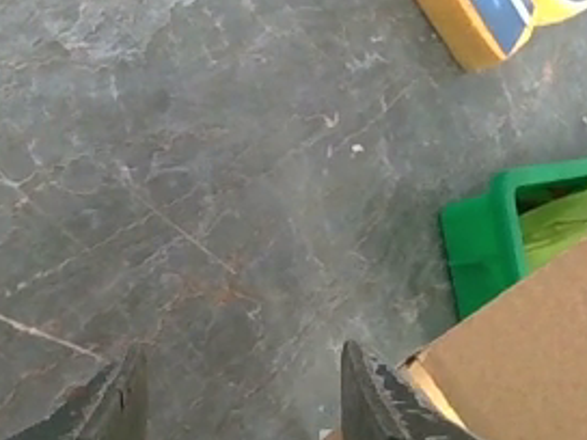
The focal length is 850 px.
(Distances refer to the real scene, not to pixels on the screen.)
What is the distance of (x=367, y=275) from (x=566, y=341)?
1.200 feet

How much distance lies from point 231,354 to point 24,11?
19.4cm

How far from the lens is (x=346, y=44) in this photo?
0.521m

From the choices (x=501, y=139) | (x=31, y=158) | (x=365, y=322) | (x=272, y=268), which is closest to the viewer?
(x=31, y=158)

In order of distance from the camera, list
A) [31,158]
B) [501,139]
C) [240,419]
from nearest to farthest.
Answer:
[31,158] < [240,419] < [501,139]

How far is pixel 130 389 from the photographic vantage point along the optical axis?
121 millimetres

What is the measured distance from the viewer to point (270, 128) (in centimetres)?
47.1

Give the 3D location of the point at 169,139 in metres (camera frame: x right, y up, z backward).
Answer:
(-0.063, 0.041, -0.427)

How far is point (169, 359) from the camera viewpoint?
408 millimetres

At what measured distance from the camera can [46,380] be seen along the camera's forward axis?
365mm

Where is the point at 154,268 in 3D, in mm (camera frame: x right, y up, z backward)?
(-68, -24, -410)

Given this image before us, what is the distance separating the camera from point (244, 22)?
47.0 cm

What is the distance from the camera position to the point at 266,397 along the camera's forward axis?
0.443 meters

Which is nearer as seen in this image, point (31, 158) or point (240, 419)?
point (31, 158)

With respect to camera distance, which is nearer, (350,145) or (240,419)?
(240,419)

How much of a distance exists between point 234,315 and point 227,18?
6.37 inches

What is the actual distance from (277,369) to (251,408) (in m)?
0.027

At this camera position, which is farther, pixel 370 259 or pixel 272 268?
pixel 370 259

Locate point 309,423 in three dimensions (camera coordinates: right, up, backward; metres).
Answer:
(0.008, -0.111, -0.459)

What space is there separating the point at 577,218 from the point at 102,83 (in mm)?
315

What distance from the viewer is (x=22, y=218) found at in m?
0.369

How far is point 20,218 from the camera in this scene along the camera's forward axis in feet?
1.208

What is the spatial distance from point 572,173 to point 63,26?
0.330 m
